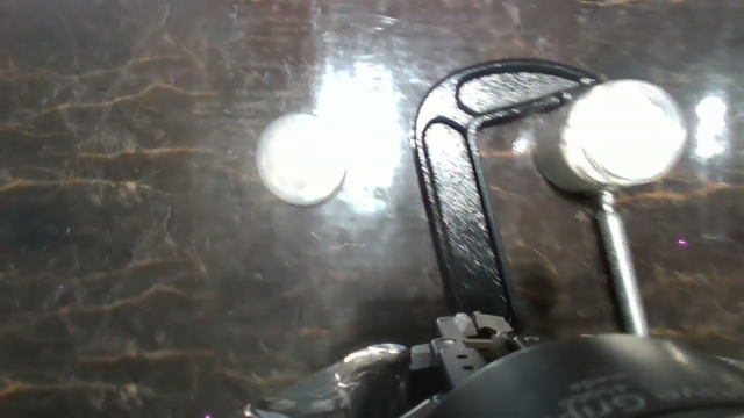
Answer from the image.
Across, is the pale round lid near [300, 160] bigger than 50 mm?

Yes.

